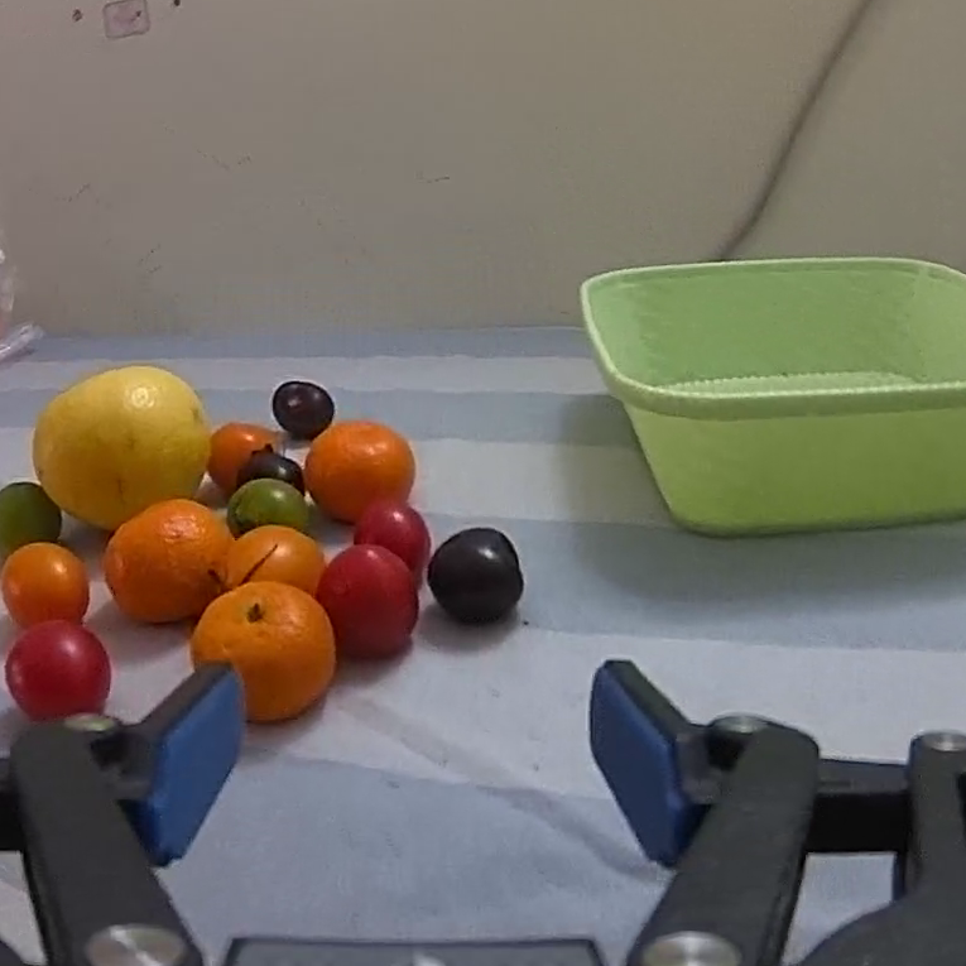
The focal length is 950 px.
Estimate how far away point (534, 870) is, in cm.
18.3
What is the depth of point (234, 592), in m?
0.242
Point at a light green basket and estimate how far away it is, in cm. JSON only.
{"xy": [760, 408], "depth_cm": 25.0}
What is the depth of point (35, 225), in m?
0.617
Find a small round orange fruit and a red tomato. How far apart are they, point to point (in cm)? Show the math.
Small round orange fruit: at (269, 630), depth ≈ 23.0 cm
Red tomato: at (58, 671), depth ≈ 23.5 cm
Difference across the image ≈ 6.1 cm
Depth difference = 23.5 − 23.0 = 0.5 cm
Distance = √(difference across the image² + depth difference²) = √(6.1² + 0.5²) = 6.1 cm
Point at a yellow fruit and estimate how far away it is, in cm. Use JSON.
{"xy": [121, 442], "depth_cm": 31.2}
